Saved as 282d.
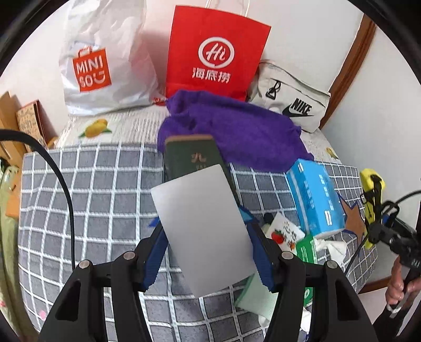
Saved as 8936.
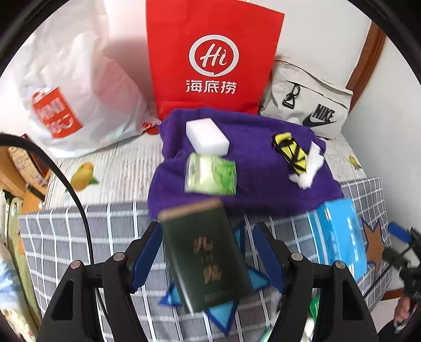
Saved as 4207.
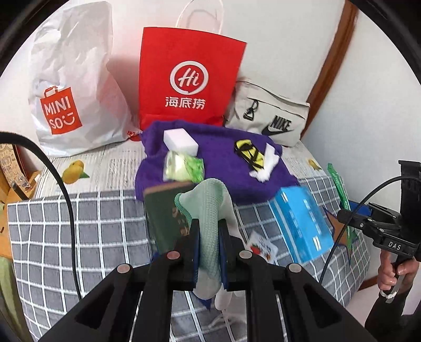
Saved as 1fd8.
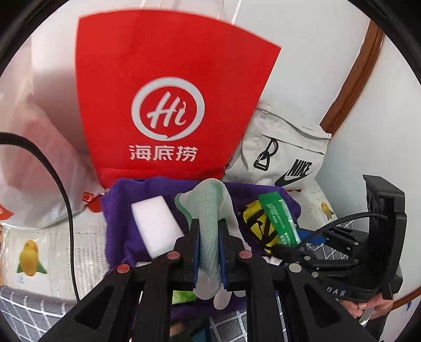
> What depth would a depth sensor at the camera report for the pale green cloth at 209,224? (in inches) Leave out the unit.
4.0
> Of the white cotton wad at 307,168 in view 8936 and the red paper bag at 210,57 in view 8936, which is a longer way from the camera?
white cotton wad
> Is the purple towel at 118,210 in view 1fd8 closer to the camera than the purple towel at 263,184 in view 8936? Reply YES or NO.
YES
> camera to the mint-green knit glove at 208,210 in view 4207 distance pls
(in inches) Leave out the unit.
4.1
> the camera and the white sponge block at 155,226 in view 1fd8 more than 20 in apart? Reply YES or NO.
NO
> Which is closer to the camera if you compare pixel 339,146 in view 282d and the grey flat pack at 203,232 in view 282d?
grey flat pack at 203,232 in view 282d
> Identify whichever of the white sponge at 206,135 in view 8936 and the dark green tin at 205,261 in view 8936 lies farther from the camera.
white sponge
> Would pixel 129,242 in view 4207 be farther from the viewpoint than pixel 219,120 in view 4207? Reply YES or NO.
NO
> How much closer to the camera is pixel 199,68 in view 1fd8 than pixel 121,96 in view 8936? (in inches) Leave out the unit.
3.3
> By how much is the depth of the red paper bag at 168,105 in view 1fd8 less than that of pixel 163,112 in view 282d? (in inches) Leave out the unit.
7.7
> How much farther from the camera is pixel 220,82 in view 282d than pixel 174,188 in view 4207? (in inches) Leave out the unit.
5.2
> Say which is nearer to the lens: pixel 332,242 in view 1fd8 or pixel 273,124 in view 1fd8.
pixel 332,242 in view 1fd8
